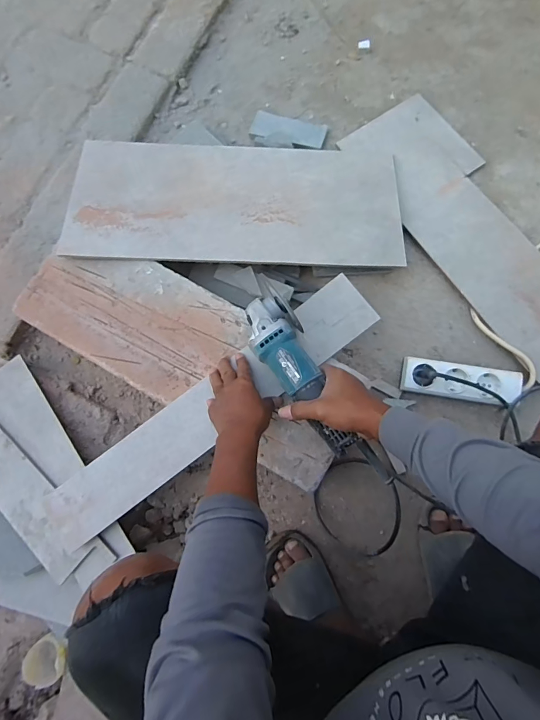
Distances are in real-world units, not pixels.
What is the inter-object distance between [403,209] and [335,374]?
41.5 centimetres

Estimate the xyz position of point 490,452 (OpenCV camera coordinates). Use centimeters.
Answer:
(20.7, 8.7, 36.1)

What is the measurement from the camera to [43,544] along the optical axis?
62.1cm

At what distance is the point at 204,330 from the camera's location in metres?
0.64

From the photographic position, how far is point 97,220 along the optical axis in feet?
2.23

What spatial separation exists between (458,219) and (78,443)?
0.82 meters

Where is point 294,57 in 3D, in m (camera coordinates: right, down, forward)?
(0.055, -0.673, 0.853)

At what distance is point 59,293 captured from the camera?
66.7cm

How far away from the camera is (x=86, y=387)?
73.4 cm

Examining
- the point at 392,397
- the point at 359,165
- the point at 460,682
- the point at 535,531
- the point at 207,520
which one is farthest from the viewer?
the point at 359,165

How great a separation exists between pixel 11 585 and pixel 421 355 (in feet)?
2.65

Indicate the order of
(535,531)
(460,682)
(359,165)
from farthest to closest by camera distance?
(359,165), (535,531), (460,682)

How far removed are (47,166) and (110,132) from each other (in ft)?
0.48

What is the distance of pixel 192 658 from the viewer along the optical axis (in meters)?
0.28

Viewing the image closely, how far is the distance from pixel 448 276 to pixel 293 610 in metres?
0.63

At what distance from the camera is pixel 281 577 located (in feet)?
2.05

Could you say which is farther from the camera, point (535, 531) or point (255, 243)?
point (255, 243)

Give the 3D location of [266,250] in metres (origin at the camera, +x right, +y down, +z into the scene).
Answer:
(-0.006, -0.192, 0.673)

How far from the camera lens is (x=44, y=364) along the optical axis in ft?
2.48

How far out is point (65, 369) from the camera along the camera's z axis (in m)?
0.75

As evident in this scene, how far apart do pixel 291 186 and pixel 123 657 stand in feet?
2.37

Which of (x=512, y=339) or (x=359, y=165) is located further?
(x=359, y=165)

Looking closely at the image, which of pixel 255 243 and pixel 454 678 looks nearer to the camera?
pixel 454 678
